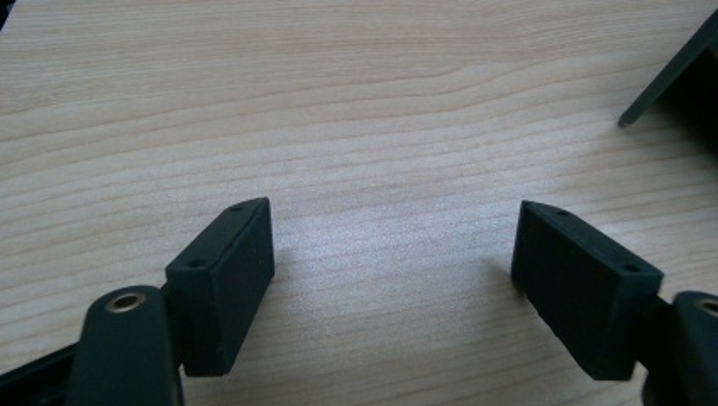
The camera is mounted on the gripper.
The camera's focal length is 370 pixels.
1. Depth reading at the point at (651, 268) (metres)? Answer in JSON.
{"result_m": 0.063}
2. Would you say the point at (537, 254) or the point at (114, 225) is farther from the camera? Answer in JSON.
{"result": "point at (114, 225)"}
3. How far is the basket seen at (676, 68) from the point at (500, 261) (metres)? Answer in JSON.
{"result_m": 0.079}
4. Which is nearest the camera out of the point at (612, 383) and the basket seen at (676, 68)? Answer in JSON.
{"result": "point at (612, 383)"}
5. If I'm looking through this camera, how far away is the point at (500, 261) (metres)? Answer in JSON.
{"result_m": 0.111}
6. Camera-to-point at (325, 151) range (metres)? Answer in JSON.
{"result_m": 0.129}
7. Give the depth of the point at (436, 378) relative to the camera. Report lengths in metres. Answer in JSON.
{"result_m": 0.095}
